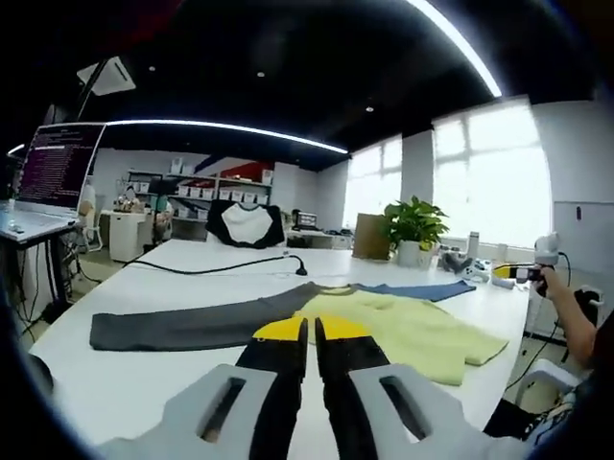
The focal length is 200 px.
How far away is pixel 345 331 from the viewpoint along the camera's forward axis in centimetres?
8.5

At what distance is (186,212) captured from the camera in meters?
4.38

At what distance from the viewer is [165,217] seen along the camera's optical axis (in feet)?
10.73

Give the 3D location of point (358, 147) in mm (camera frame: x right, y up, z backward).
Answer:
(988, 1803, -4203)

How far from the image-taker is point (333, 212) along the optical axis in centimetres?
502.8

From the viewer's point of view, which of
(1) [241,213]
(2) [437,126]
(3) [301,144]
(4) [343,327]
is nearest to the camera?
(4) [343,327]

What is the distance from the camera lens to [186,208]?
14.410 ft

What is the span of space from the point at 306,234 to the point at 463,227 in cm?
234.6

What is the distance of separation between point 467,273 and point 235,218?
124.9cm

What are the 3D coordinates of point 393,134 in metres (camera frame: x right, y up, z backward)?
(1.455, 1.699, -3.211)

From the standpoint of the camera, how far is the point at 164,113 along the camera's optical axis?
2.64 m

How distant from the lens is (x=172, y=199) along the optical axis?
4.24 meters

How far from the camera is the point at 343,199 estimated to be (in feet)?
15.32

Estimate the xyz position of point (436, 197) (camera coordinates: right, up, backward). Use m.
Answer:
(1.715, 0.417, -2.452)

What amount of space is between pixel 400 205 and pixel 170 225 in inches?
182.72

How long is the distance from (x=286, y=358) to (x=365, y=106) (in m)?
3.34

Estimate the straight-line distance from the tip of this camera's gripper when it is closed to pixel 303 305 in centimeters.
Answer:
26.7

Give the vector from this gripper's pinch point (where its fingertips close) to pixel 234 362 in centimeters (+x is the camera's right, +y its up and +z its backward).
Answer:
(-8.7, -10.2, -5.3)

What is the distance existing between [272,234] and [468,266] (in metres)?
1.07

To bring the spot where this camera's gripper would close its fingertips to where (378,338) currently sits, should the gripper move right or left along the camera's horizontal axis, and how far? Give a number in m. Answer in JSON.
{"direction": "right", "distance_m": 0.099}

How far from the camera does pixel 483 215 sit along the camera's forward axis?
177.7 cm

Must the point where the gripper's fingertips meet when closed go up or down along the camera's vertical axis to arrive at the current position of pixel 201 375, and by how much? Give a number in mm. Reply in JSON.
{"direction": "down", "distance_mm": 100}

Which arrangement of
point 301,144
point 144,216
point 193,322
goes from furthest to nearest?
point 301,144, point 144,216, point 193,322

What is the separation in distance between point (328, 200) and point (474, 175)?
3.79 metres

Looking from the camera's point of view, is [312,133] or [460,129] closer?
[460,129]

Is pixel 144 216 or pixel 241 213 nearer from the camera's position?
pixel 241 213
